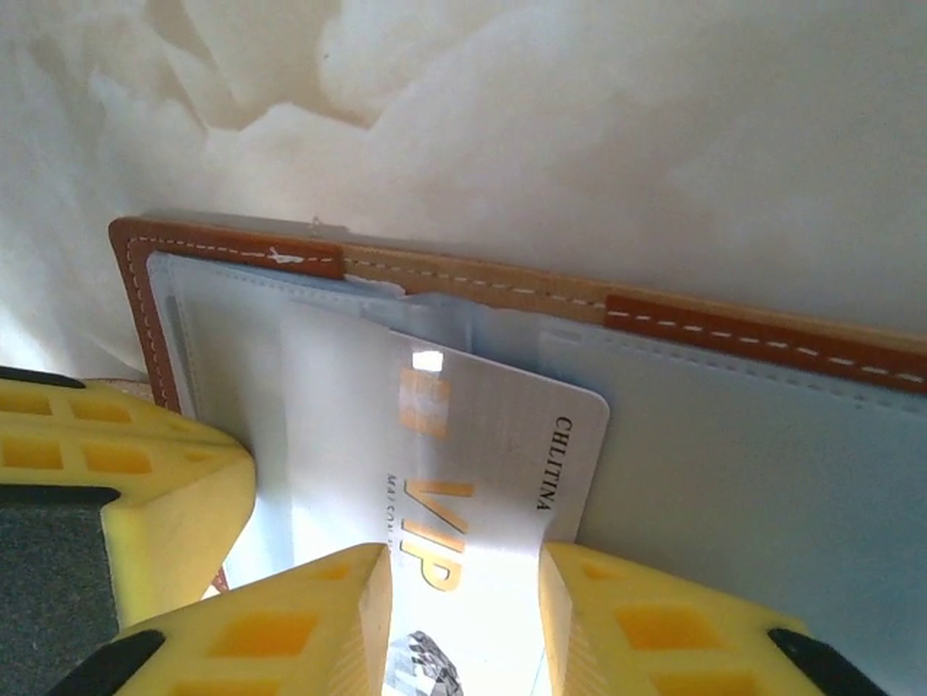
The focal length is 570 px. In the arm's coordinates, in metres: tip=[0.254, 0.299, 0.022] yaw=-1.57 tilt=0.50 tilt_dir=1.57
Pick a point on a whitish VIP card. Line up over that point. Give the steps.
Whitish VIP card: at (455, 457)
Where the gripper would land: (482, 548)
Offset right in the image ≈ -0.005 m
Offset up in the image ≈ 0.017 m
Image right, in the arm's axes = (cos(yaw), sin(yaw)) = (cos(-1.57), sin(-1.57)) = (0.001, -1.000)
Image up, in the arm's axes = (-sin(yaw), cos(yaw)) = (1.000, 0.001)
Move = offset right · image right + offset up · image up = -0.005 · (0.001, -1.000) + 0.017 · (1.000, 0.001) = (0.017, 0.005) m
Goal = tip + move = (0.254, 0.299) + (0.017, 0.005) = (0.271, 0.304) m
Length of the move = √(0.017² + 0.005²) = 0.018 m
Lined up already (within 0.02 m)? 0.018 < 0.02, so yes
